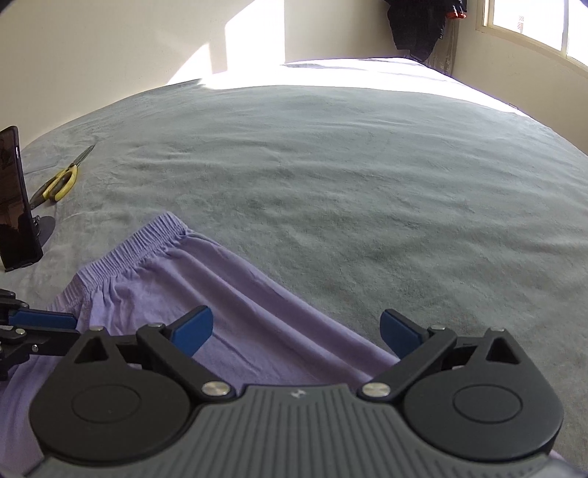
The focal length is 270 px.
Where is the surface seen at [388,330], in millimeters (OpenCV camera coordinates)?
(44, 41, 119)

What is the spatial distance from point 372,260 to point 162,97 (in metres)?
0.70

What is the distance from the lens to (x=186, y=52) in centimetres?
111.0

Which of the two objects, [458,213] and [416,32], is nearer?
[458,213]

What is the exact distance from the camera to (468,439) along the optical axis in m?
0.03

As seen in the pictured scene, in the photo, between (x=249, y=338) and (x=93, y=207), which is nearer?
(x=249, y=338)

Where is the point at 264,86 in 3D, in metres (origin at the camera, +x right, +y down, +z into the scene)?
(-0.078, -0.395, 0.607)

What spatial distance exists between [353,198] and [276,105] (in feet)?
1.10

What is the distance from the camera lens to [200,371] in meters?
0.06

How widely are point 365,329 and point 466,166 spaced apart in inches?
11.98

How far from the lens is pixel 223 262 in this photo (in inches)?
7.91

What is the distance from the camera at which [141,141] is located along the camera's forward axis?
1.308 ft

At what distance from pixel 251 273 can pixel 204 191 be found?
0.13 metres

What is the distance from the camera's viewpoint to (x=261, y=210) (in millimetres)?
252

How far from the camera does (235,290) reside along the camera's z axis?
18.3cm

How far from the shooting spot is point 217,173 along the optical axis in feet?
0.98

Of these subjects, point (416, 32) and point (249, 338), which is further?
point (416, 32)

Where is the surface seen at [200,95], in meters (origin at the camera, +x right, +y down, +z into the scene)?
(-0.236, -0.369, 0.578)

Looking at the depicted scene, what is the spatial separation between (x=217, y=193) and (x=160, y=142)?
0.22 meters

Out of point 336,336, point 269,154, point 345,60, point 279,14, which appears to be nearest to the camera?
point 336,336

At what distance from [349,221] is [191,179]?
0.604 ft

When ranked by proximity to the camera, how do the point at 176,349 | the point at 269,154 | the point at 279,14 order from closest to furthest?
the point at 176,349
the point at 269,154
the point at 279,14

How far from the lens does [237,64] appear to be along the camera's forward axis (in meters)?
1.31
